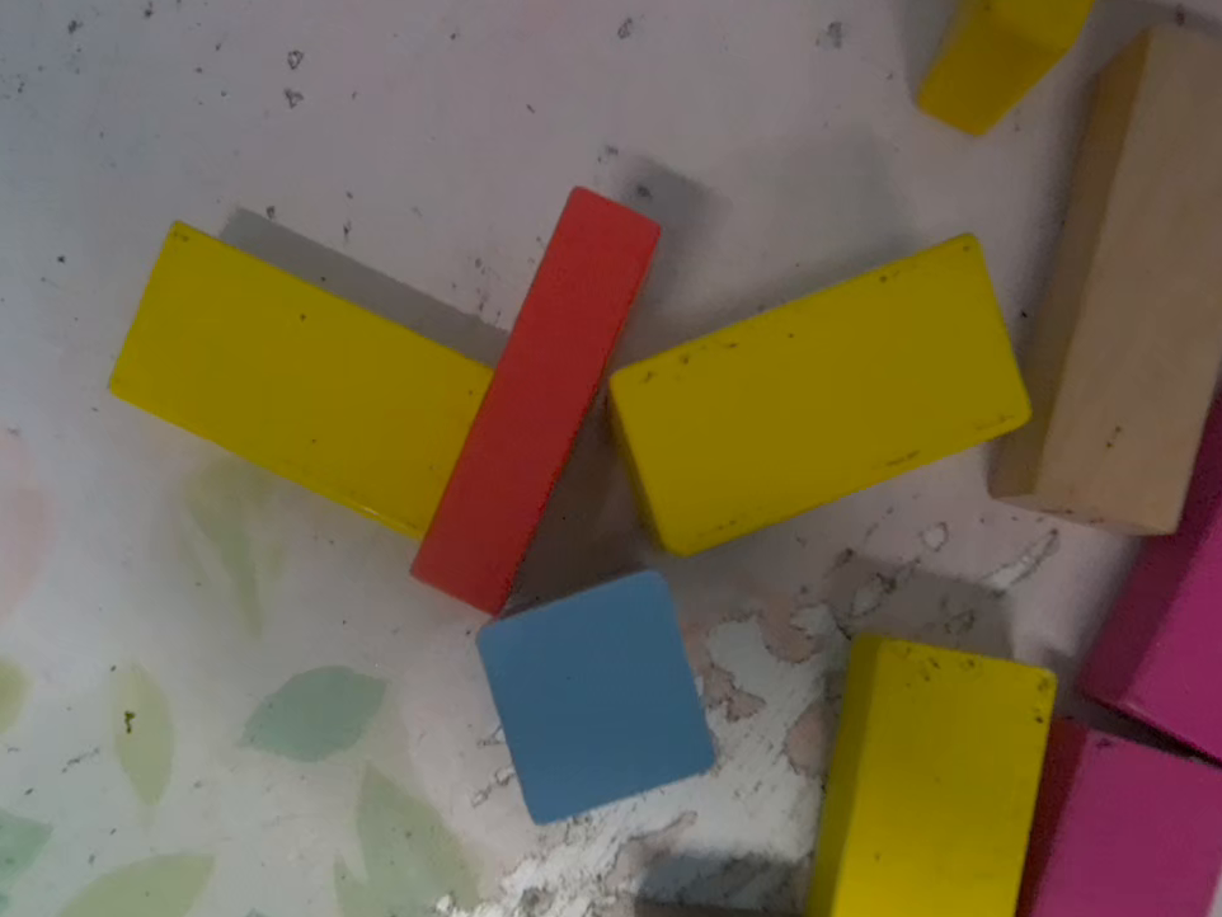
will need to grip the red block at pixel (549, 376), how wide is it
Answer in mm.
15
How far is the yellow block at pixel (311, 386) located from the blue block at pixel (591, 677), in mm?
65
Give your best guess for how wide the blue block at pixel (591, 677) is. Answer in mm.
30
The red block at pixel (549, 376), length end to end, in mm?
61
